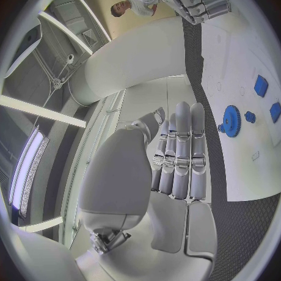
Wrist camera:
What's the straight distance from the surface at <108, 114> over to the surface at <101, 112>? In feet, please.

0.7

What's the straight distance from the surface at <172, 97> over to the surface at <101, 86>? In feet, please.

3.6

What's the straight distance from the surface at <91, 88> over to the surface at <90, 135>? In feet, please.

2.3

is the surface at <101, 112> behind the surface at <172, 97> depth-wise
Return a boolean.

True

